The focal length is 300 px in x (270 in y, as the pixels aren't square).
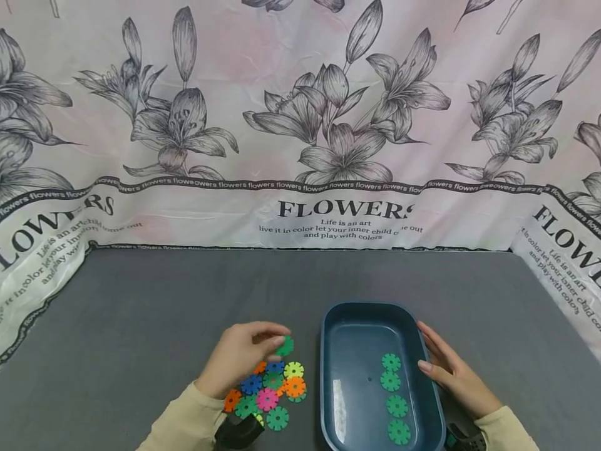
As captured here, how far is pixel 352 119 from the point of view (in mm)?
497

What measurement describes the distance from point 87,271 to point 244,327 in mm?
434

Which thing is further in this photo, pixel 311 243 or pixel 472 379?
pixel 311 243

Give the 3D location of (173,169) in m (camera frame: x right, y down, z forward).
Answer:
(-0.232, -0.114, 0.581)

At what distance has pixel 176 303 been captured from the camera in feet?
1.943

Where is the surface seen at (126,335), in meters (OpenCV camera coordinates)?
(-0.298, 0.210, 0.548)

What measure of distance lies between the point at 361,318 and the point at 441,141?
38.2 cm

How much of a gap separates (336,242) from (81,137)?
514mm

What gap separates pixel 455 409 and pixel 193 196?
60.9 cm

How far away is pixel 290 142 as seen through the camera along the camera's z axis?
1.781ft

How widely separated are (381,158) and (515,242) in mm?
448

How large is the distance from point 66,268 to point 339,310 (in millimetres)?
543

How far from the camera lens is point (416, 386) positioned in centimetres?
47.7

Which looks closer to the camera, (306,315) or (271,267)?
(306,315)

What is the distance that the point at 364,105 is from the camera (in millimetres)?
484

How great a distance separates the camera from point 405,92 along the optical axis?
488 millimetres

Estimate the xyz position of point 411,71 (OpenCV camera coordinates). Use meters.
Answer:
(0.173, -0.267, 0.462)

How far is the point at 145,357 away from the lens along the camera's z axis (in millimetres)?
522

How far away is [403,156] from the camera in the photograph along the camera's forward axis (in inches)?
22.04

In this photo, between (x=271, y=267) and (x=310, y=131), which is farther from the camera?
(x=271, y=267)

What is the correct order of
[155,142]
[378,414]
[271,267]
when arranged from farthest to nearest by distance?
[271,267], [155,142], [378,414]

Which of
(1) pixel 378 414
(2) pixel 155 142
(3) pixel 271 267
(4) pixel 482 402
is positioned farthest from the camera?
(3) pixel 271 267

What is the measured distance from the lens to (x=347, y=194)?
2.042 feet
